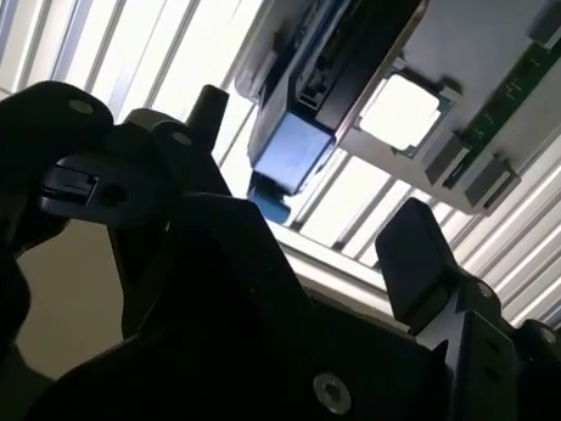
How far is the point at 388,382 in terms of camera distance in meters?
0.08

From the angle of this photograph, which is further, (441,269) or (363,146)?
(363,146)

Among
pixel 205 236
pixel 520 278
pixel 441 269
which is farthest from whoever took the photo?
pixel 520 278

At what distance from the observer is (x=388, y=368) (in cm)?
7.9

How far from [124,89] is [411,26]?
228mm

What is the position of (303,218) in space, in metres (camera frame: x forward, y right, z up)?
(0.376, 0.018, -0.006)

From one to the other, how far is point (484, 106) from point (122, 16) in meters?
0.24

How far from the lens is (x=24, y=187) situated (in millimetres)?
78

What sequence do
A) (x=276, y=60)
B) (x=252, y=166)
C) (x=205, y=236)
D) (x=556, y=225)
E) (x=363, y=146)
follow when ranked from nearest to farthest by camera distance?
(x=205, y=236), (x=252, y=166), (x=276, y=60), (x=363, y=146), (x=556, y=225)

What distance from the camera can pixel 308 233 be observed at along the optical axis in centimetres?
38.2

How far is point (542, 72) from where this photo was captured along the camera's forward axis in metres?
0.27

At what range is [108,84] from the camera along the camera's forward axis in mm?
323

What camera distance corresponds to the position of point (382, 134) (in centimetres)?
31.1

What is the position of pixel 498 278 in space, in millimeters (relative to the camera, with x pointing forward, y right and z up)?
(400, 183, -57)

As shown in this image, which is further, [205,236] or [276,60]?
[276,60]

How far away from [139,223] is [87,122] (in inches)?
0.90

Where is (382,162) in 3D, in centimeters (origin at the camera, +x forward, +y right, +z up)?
(33.6, 7.2, 3.4)

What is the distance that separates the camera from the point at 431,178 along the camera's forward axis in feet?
1.07

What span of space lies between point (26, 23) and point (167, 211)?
0.27m

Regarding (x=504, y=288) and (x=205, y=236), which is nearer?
(x=205, y=236)

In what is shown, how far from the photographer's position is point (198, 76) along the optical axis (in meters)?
0.32

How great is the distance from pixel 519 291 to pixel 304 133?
325 mm

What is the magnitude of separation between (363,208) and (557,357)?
0.27 m
